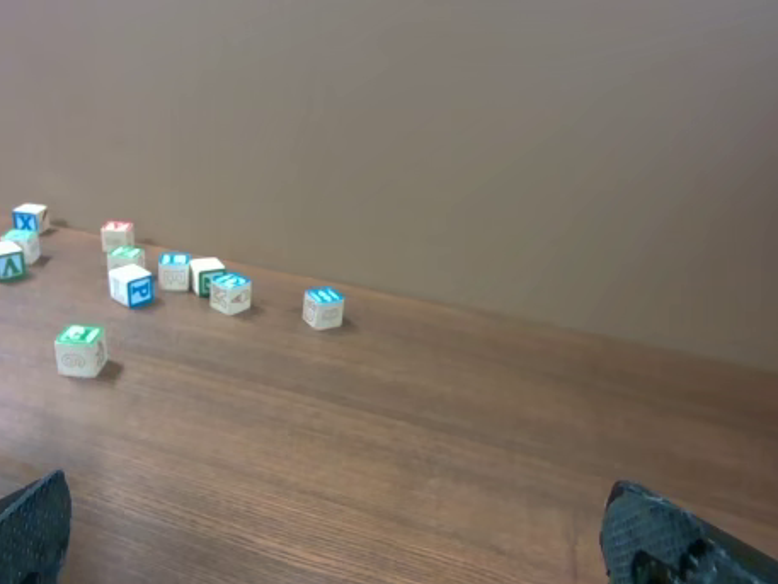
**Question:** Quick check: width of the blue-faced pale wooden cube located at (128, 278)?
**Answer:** 41 mm.

